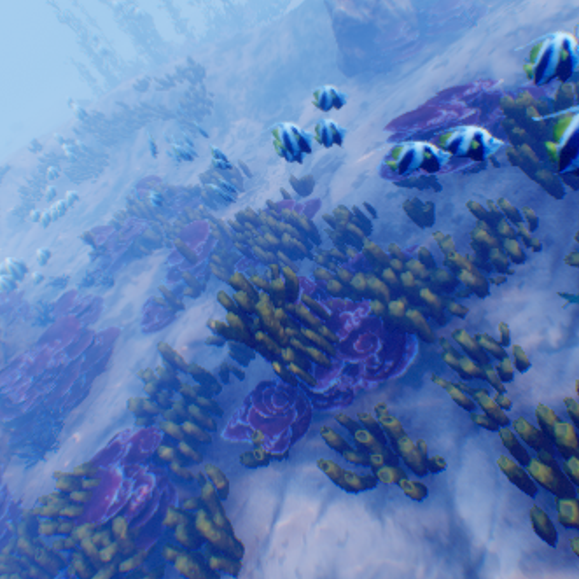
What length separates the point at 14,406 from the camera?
10463 mm

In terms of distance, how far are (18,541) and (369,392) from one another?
5.04 m

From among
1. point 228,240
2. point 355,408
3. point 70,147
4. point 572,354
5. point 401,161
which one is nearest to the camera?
point 401,161

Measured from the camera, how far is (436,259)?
23.7 feet

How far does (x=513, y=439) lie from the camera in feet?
16.6

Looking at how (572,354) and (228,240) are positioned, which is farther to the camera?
(228,240)

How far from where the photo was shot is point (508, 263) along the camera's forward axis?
21.2 feet

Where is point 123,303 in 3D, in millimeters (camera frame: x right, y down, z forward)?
(-3715, 220, 12666)

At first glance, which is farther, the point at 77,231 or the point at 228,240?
the point at 77,231

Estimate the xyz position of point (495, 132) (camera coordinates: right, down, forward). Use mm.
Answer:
(2764, -2136, 7293)

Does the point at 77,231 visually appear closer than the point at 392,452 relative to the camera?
No

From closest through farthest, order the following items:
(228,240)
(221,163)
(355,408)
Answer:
(355,408) < (221,163) < (228,240)

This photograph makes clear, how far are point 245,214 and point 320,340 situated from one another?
12.7ft

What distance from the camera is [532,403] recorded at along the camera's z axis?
5.66 m

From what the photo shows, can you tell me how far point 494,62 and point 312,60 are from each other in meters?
8.80

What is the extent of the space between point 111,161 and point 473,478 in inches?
708

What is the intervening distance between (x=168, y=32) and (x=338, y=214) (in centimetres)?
4612

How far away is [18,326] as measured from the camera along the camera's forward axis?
501 inches

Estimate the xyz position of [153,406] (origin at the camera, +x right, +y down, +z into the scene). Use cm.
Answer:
(-214, 174, 916)

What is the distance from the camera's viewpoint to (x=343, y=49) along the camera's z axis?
554 inches

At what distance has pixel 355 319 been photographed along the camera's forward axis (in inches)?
265

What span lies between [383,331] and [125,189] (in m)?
14.0

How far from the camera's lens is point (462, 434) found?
5.95 meters
